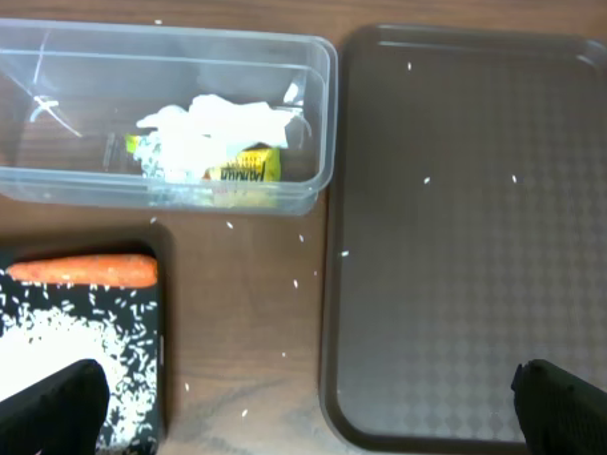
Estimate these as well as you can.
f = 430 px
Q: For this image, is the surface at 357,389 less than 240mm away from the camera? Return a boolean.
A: false
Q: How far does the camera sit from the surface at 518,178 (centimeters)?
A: 41.3
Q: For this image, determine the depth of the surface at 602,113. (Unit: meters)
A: 0.430
